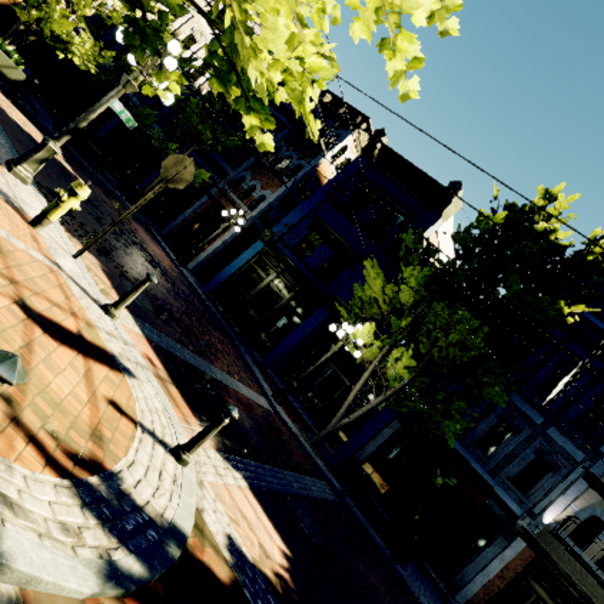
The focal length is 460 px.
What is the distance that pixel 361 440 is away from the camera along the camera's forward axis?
16.8 metres

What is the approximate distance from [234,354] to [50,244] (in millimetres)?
9147

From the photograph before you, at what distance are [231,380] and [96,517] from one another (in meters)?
8.40

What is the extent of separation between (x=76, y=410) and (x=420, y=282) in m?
10.7

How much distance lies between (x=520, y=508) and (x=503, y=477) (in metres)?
1.08

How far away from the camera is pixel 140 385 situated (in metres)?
6.08

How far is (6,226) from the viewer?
598 centimetres

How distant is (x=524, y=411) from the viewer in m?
15.9

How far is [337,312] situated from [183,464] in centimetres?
1427

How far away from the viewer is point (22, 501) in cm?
285

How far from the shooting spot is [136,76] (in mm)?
8239

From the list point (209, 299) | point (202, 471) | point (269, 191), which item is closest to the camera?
point (202, 471)

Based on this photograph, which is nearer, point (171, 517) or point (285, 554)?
point (171, 517)

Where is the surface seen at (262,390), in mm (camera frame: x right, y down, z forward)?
(-1251, 2833, 14565)

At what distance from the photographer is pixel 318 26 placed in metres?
3.01

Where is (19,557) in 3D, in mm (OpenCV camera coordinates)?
(-1525, 1384, 2470)

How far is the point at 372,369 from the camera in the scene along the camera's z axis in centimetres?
1465

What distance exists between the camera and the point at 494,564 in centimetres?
1412

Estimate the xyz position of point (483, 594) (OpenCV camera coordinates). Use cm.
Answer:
(566, 918, 1401)

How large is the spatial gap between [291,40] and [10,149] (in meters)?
9.01

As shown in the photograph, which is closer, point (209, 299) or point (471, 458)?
point (471, 458)

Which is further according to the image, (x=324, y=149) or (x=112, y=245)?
(x=324, y=149)

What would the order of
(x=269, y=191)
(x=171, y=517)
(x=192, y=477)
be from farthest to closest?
1. (x=269, y=191)
2. (x=192, y=477)
3. (x=171, y=517)
